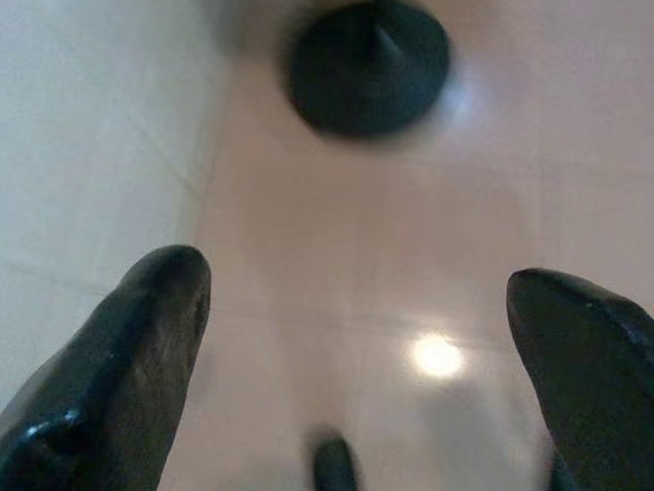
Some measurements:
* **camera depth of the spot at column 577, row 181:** 75.8cm.
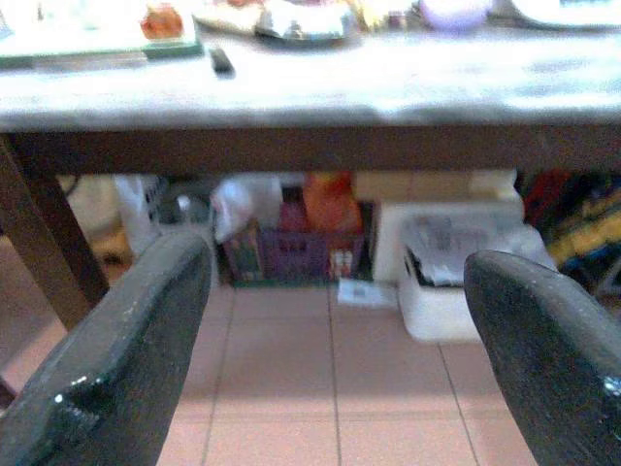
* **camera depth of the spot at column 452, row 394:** 91.6cm.
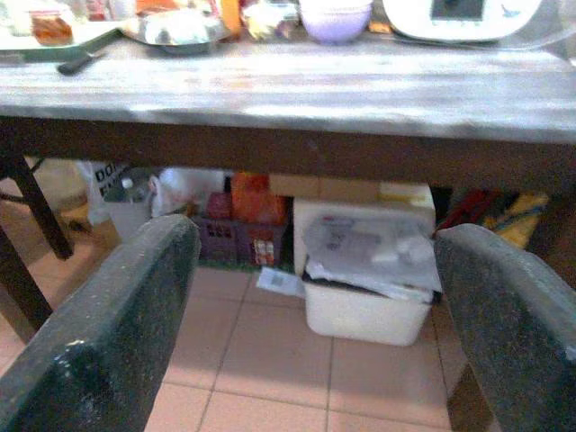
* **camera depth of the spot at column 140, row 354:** 6.8cm.
